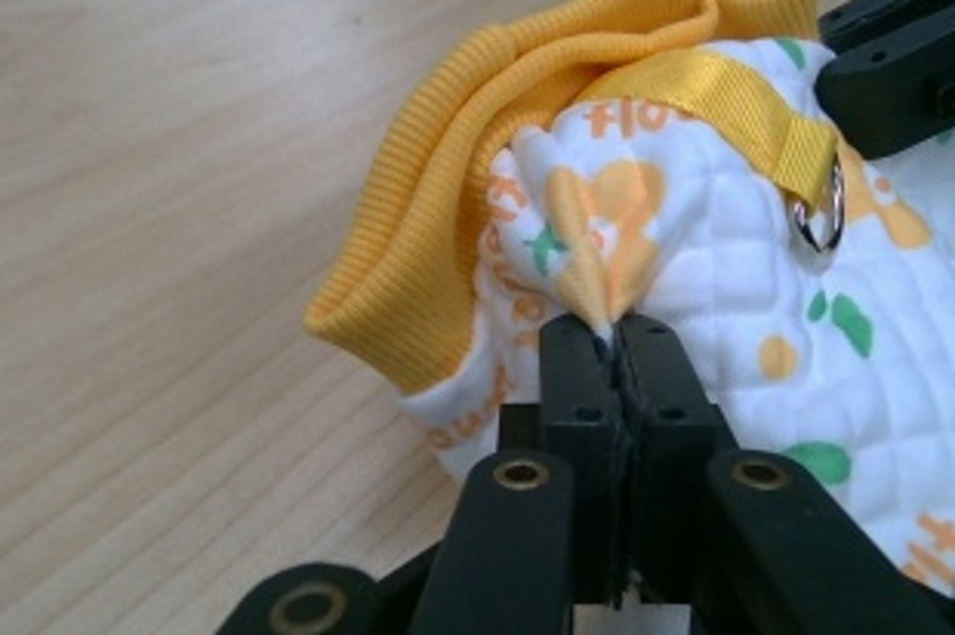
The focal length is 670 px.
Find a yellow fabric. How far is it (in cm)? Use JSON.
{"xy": [688, 78], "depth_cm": 10.0}
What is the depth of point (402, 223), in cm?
10.2
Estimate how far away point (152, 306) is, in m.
0.18
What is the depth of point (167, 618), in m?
0.14
